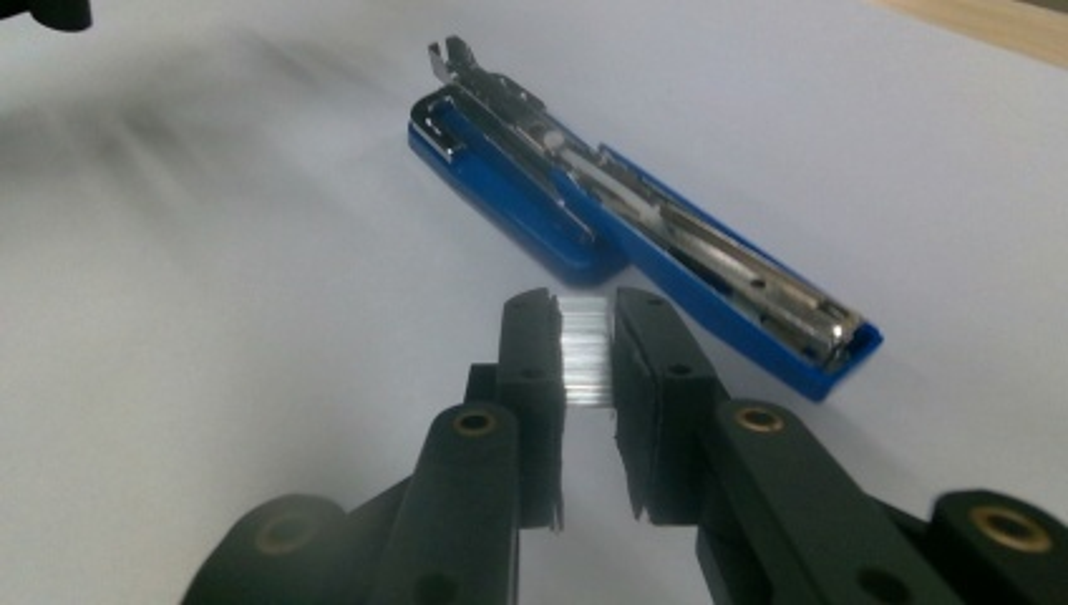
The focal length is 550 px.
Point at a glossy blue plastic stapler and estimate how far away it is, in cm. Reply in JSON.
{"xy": [598, 220], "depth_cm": 18.8}
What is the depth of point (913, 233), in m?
0.204
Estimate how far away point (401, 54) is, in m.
0.320
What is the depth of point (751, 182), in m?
0.228
